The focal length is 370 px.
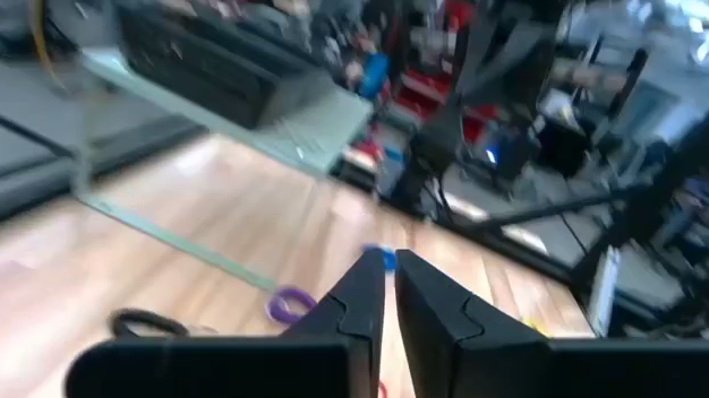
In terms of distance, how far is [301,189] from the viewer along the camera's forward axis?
1.933ft

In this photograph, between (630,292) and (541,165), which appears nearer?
(630,292)

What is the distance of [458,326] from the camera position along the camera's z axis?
0.203ft

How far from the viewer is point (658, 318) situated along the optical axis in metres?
0.70

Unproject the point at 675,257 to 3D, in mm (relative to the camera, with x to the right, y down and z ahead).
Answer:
(3405, 619, 3805)

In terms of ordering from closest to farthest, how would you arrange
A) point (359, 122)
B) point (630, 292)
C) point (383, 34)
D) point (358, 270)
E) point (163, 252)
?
point (358, 270) < point (163, 252) < point (359, 122) < point (630, 292) < point (383, 34)

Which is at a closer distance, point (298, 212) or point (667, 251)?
point (298, 212)

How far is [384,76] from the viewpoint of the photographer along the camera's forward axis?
3.62 meters

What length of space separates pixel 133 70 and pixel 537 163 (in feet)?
13.34

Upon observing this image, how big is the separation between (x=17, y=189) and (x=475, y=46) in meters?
0.42

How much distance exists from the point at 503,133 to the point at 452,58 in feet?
12.05

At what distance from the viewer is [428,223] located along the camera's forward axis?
66.7 centimetres

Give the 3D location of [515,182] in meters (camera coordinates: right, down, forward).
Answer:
(1.632, -0.165, 3.683)

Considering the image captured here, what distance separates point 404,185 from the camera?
0.66 meters

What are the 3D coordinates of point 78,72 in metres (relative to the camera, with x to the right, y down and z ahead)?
(-1.788, -0.819, 2.381)

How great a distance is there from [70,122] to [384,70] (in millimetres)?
2592

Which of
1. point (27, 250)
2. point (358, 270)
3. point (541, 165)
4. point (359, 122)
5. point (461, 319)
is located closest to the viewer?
point (461, 319)

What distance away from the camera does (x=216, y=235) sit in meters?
0.42

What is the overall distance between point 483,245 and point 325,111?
0.41 metres

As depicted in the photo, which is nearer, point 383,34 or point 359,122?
point 359,122

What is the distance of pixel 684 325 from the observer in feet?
2.28

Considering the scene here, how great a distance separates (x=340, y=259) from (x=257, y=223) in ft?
0.38

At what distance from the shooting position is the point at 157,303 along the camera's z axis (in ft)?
1.04
